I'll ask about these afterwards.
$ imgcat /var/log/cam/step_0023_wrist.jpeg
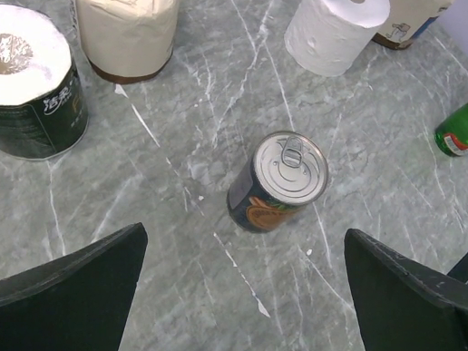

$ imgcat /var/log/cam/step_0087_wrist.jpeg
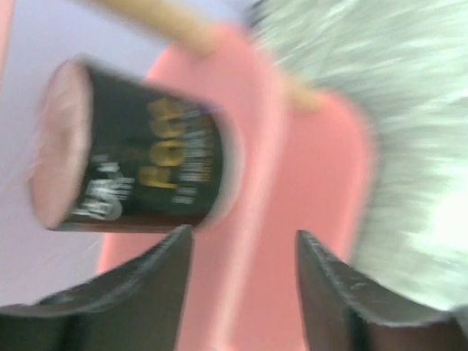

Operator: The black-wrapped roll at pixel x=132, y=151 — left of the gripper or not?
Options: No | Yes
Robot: Yes
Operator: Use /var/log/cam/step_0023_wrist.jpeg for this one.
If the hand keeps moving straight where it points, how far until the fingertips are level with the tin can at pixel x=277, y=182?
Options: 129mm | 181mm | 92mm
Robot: 129mm
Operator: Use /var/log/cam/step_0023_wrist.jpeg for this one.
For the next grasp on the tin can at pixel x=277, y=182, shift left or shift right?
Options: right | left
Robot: right
